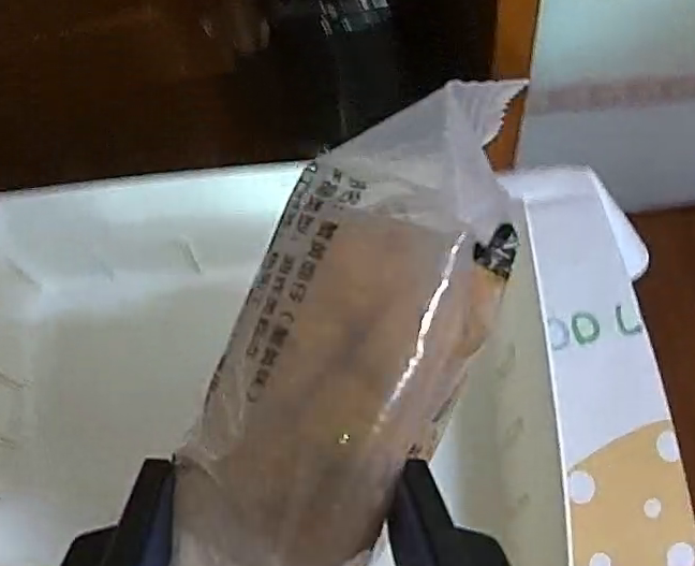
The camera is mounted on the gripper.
Input: quick check: pixel [387, 304] or pixel [254, 95] closer to cam?
Output: Pixel [387, 304].
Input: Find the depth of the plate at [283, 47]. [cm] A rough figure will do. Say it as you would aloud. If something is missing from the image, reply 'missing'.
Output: missing
Input: Estimate the true distance between pixel [136, 213] and pixel [152, 294]. [cm] A rough figure will do. Say it as you would aloud.
Output: Seven centimetres.
